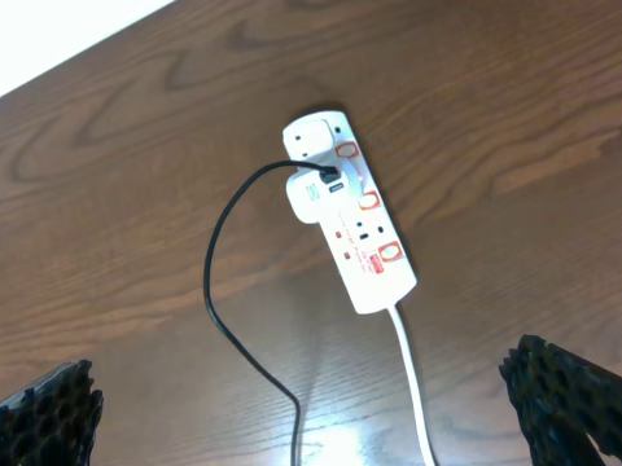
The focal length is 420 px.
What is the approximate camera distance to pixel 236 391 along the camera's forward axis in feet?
1.492

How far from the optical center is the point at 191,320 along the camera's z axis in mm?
467

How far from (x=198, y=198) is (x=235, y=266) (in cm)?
8.8

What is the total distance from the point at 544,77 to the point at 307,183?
0.845 feet

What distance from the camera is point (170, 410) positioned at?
0.466 meters

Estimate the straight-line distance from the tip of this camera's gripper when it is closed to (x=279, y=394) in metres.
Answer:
0.379

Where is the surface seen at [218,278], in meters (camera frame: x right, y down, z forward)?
(-0.104, 0.051, 0.464)

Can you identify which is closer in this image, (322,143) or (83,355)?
(322,143)

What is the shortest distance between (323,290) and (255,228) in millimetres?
99

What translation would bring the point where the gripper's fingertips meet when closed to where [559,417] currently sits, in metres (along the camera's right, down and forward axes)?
(0.049, -0.003, -0.020)

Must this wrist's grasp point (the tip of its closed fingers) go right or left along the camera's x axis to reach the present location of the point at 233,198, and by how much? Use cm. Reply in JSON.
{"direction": "left", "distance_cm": 8.0}

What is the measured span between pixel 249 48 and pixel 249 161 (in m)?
0.129

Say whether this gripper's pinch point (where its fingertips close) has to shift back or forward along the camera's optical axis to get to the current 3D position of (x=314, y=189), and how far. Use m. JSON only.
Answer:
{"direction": "forward", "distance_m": 0.297}

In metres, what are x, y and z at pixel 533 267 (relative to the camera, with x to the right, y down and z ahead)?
(0.212, 0.033, 0.415)

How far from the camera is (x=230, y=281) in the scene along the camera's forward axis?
462 mm

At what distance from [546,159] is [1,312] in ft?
2.132

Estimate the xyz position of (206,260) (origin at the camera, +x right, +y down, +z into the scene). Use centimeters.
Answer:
(-11.7, 3.1, 46.6)

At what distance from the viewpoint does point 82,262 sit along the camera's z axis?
492 millimetres

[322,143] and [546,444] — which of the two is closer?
[546,444]

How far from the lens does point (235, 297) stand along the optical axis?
46.0 cm

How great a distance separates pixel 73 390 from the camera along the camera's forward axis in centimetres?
8.7

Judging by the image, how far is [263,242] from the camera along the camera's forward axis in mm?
458

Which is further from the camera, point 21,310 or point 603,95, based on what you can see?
point 21,310

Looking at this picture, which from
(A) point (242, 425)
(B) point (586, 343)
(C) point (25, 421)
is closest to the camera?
(C) point (25, 421)

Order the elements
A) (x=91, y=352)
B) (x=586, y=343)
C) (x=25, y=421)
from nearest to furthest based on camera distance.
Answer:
(x=25, y=421)
(x=586, y=343)
(x=91, y=352)

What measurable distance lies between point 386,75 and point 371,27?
0.056 metres

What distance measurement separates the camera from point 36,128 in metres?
0.511
